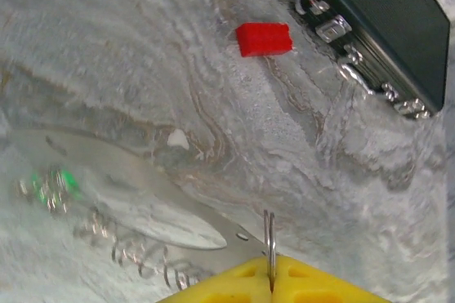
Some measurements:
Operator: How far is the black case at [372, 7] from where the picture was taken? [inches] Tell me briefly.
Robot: Relative to the camera, the black case at [372, 7] sits at a depth of 16.1in.
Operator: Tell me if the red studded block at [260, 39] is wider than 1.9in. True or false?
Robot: false
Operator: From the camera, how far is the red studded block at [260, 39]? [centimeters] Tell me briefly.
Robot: In this image, the depth of the red studded block at [260, 39] is roughly 34.9cm.
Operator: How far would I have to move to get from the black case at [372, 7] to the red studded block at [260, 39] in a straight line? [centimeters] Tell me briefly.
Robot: The black case at [372, 7] and the red studded block at [260, 39] are 16.8cm apart.
